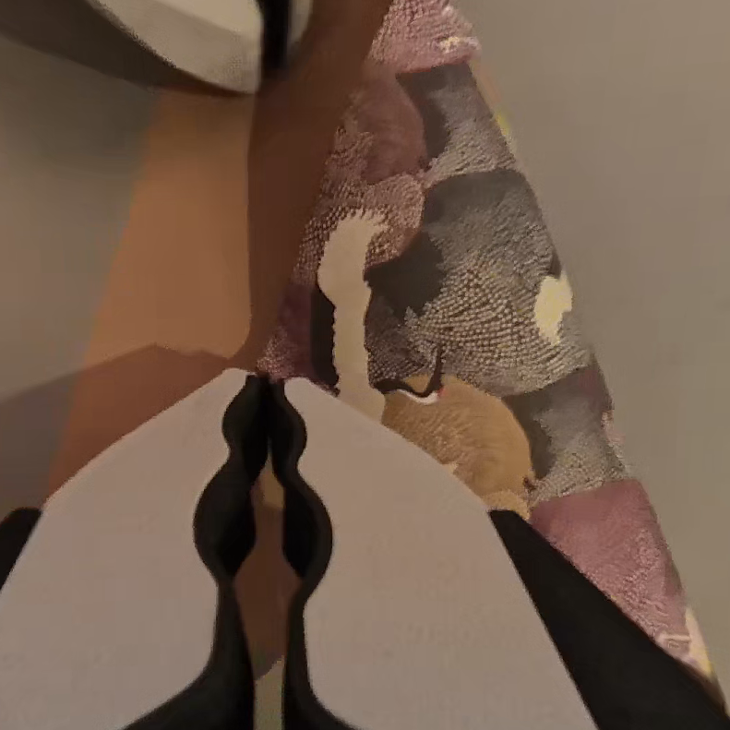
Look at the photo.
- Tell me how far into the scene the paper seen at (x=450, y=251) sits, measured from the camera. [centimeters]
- 13.5 cm.
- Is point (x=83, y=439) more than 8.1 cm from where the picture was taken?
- Yes.
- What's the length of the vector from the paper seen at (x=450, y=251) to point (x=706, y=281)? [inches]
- 3.5 in.
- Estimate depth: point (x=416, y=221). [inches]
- 5.3 in.
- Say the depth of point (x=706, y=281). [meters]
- 0.193 m.
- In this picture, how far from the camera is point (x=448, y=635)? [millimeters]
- 77 mm.
